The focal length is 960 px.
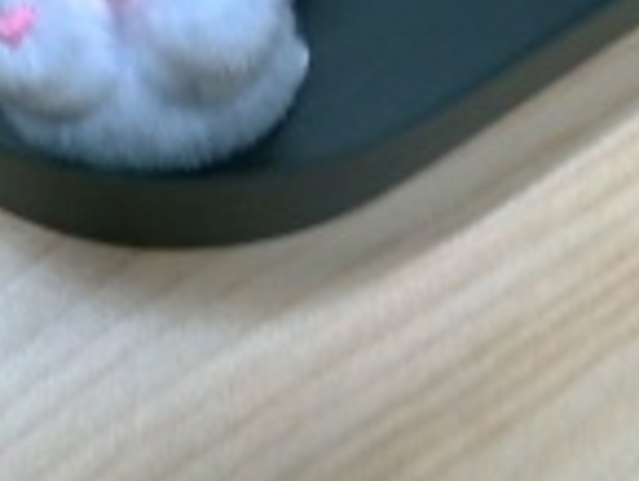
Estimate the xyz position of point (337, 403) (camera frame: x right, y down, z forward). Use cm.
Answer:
(0.3, 3.0, 17.5)

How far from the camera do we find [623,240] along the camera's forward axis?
193 millimetres

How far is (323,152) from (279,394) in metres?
0.049

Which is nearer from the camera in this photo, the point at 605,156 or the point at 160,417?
the point at 160,417

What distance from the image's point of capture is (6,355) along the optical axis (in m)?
0.173

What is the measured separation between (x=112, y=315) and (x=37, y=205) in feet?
0.082

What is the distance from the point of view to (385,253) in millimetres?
187

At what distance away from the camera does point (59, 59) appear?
0.143 m

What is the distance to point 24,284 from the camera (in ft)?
0.583

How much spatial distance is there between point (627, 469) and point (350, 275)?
60 millimetres

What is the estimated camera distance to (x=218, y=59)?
0.474ft

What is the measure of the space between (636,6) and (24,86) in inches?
4.70

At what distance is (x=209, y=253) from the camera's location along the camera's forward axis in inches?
7.24

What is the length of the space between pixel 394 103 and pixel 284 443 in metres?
0.072

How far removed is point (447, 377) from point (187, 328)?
0.049m

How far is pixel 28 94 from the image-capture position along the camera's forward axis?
0.475 ft

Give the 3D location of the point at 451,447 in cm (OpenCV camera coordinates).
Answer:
(2.3, 3.7, 17.4)

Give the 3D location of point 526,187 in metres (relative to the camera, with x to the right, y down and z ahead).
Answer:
(0.040, -0.011, 0.195)

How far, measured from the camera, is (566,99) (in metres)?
0.204
